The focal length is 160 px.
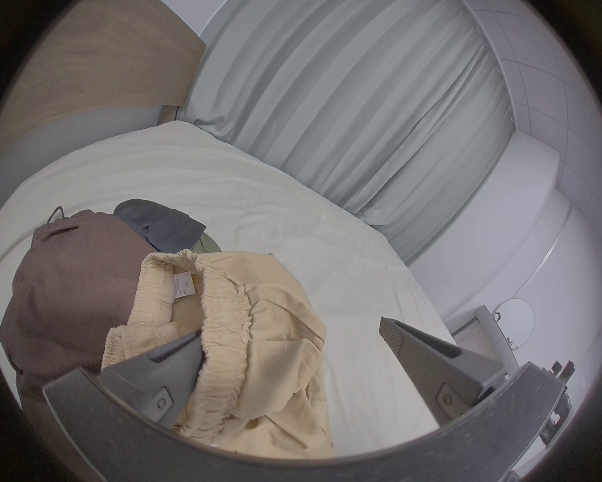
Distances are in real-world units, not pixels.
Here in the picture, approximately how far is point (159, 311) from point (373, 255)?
34.55 inches

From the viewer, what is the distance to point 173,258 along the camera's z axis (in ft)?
0.453

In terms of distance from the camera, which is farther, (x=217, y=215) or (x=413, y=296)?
(x=413, y=296)

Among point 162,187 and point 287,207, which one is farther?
point 287,207

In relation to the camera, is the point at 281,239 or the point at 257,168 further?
the point at 257,168

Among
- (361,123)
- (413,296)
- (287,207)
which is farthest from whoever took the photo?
(361,123)

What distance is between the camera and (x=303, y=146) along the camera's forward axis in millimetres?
983

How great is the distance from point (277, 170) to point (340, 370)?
3.400ft

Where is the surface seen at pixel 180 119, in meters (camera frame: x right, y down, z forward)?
(-0.692, -0.699, 0.657)

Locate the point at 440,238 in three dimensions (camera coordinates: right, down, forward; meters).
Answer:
(1.755, -0.039, 1.659)

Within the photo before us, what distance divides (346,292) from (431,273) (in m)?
1.948

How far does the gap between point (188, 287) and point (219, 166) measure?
0.532 m

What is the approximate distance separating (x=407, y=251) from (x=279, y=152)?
1815mm

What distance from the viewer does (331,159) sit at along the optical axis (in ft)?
3.475

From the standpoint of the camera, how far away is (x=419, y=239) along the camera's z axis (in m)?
1.690

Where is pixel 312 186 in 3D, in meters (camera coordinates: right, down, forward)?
(0.086, -0.411, 1.176)

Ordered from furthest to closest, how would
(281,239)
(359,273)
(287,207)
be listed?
(287,207) → (359,273) → (281,239)

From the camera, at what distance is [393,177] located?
1215 millimetres

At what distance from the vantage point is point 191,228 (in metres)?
0.226

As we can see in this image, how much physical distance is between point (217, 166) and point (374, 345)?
0.741 metres

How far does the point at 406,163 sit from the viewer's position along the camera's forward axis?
1.129 meters

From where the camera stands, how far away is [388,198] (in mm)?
1304

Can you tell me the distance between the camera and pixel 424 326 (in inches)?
22.25
